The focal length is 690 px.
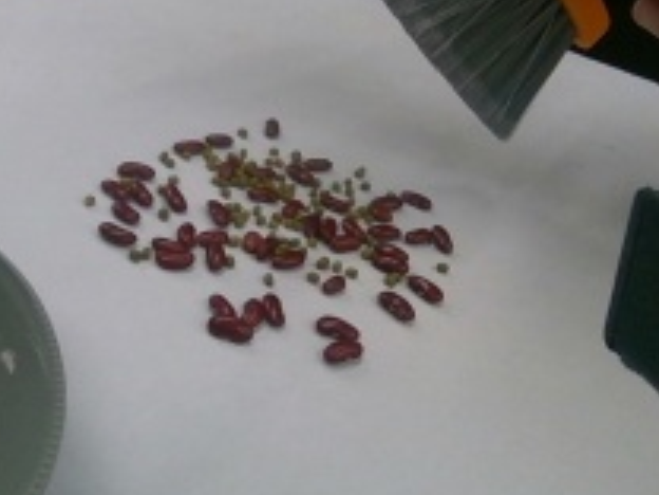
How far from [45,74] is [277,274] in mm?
189

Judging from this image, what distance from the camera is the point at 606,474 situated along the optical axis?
25.5cm

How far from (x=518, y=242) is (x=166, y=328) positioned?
0.19m

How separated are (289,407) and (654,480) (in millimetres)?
124

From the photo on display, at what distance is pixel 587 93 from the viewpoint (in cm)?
54.9

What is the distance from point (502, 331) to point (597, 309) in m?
0.06

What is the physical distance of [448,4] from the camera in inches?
12.78

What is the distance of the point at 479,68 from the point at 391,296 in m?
0.13

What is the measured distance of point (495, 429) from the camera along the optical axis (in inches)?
10.09

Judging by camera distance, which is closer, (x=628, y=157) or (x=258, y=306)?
(x=258, y=306)

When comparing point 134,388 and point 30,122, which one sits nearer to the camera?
point 134,388

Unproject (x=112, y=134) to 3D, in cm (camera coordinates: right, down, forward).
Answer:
(-10.9, -5.7, 33.2)

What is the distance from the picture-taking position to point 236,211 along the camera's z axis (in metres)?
0.31

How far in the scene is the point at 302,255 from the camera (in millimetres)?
297

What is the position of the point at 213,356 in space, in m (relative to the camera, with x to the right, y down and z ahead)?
(-0.041, 0.039, 0.243)

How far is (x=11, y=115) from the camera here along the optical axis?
12.64 inches

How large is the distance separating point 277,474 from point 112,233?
0.12 m

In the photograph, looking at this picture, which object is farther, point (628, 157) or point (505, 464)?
point (628, 157)

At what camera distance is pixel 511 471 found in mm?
244

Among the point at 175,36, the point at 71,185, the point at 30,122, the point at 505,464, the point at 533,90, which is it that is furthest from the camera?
the point at 175,36

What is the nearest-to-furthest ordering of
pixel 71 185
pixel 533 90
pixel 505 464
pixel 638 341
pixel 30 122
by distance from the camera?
pixel 638 341 < pixel 505 464 < pixel 71 185 < pixel 30 122 < pixel 533 90

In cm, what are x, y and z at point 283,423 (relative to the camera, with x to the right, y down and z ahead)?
(-1.6, 5.7, 23.0)

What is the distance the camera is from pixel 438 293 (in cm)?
30.1
